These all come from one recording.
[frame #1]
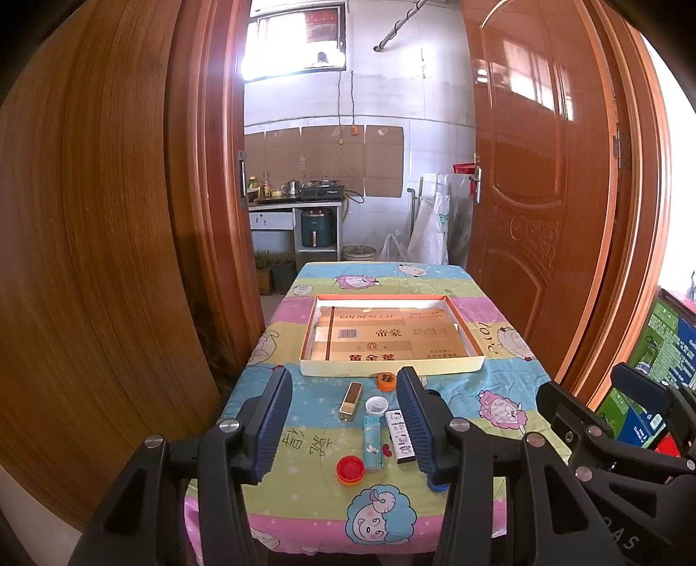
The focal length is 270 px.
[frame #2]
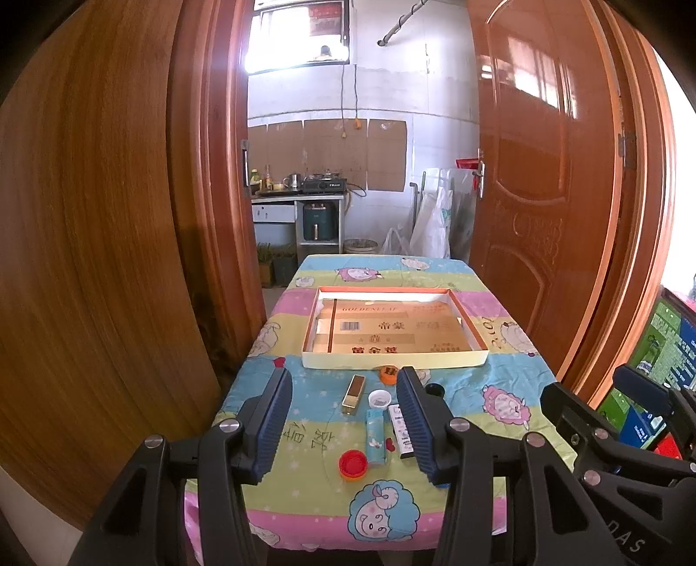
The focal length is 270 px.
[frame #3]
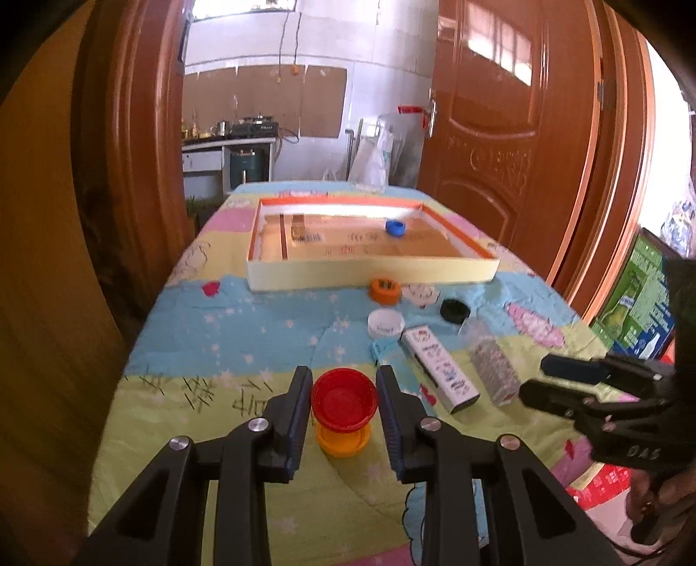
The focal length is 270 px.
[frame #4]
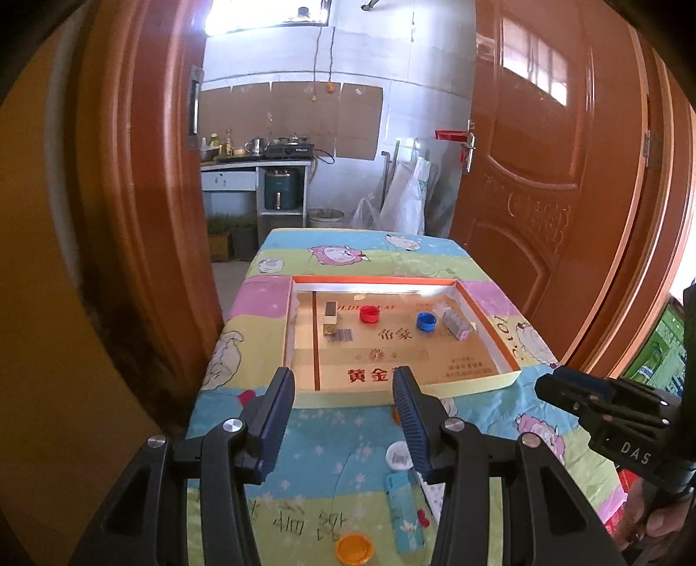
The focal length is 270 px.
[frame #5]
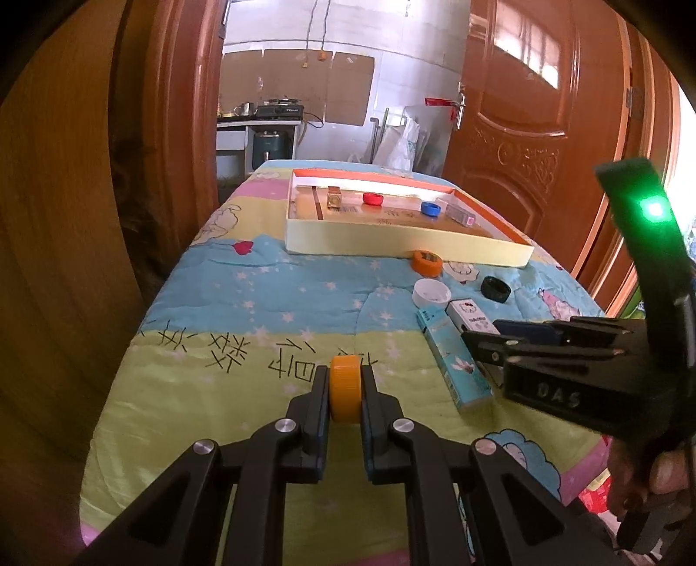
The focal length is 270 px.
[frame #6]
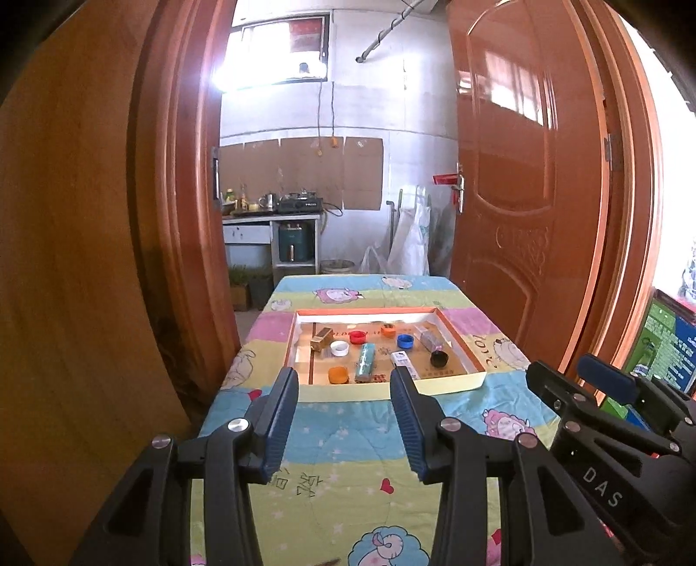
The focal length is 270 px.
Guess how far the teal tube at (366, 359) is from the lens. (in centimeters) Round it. 42 centimeters
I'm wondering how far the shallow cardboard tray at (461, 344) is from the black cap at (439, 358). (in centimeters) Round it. 5 centimeters
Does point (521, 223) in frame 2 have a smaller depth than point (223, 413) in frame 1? nope
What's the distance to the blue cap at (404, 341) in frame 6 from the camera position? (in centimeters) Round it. 48 centimeters
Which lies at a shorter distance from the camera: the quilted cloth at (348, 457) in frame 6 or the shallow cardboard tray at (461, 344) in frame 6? the quilted cloth
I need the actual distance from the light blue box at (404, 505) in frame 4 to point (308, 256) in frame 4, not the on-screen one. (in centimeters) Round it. 50 centimeters
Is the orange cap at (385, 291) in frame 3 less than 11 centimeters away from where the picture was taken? nope
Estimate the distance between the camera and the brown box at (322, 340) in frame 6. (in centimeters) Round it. 46 centimeters
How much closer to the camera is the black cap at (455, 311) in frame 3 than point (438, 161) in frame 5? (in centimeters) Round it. 130 centimeters
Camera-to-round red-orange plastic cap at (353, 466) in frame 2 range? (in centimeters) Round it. 25 centimeters
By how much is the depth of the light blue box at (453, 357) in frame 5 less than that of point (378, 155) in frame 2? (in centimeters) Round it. 191 centimeters
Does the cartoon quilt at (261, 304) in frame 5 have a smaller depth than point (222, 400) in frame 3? nope
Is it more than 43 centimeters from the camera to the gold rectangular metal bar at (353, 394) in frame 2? nope
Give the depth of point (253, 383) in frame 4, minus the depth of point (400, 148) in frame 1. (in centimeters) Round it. -174 centimeters
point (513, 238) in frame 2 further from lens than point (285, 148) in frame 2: nope
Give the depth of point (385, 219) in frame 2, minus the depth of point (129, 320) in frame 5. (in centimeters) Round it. 213 centimeters
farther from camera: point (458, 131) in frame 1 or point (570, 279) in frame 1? point (458, 131) in frame 1
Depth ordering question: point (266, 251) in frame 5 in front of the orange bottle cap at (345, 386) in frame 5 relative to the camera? nope
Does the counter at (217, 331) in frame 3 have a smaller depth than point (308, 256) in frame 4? yep
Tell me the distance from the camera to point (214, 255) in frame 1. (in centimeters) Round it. 35 centimeters
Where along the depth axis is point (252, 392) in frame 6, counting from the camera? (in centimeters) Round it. 36 centimeters
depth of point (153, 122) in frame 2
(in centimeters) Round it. 17 centimeters
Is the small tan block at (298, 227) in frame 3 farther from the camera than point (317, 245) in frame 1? nope
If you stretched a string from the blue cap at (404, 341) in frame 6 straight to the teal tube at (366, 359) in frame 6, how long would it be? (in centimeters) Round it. 10 centimeters
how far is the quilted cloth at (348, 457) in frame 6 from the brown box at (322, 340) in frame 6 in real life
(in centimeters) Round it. 22 centimeters
